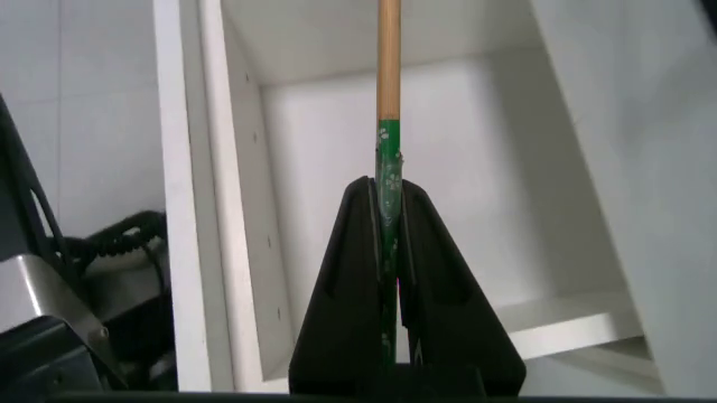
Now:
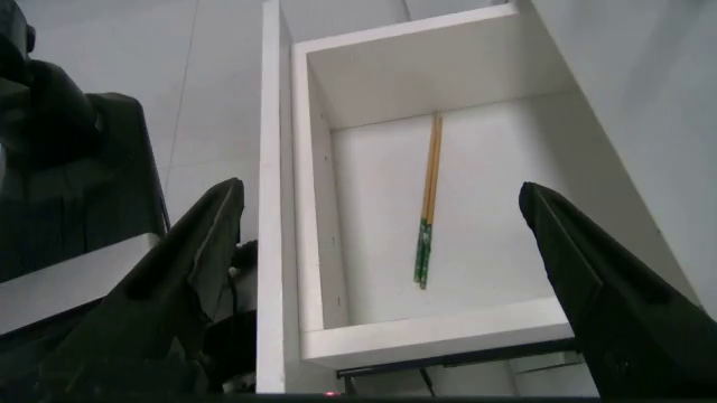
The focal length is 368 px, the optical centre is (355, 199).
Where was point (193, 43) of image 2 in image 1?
out of view
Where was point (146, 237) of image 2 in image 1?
[21, 262]
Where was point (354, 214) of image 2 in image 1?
[294, 194]
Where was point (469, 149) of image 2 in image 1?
[422, 115]
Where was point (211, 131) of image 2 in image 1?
[107, 52]
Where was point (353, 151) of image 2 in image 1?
[289, 115]
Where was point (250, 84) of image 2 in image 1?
out of view
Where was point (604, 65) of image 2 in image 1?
[599, 73]
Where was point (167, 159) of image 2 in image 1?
[53, 87]
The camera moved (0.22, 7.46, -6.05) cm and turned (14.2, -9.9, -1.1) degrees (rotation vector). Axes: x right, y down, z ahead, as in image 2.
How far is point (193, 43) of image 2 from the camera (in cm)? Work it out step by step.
Match in image 1: out of view, so can't triangulate
Depth ≈ 130.7 cm
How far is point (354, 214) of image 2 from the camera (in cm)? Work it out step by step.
Match in image 1: (294, 194)
Lens distortion: small
With the camera's turn undone = (294, 194) rotated by (-14.2, 9.9, 1.1) degrees = (357, 286)
Shift in y = 286 - 214 = 72 px
Pixels from centre = 286 - 199 = 87 px
Depth = (focal length × move down - pixels from centre × move ahead) / shift = (368 × 7.46 - 87 × (-6.05)) / 72 = (2745.28 - (-526.35)) / 72 = 3271.63 / 72 = 45.4 cm
